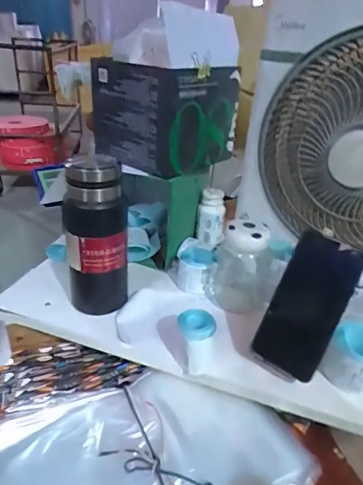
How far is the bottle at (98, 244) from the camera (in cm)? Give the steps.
Endpoints: (95, 154), (94, 315)
Real size ≈ 21.7 cm
Size in pixels = √((95 - 94)² + (315 - 154)²) = 161 px
Focal length ≈ 380 px
Distance = focal length · real size / size in pixels = 380 · 21.7 / 161 = 51.2 cm
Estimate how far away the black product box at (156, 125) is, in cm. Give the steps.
Endpoints: (92, 115), (237, 115)
Real size ≈ 23.9 cm
Size in pixels = 237 - 92 = 145 px
Distance = focal length · real size / size in pixels = 380 · 23.9 / 145 = 62.6 cm
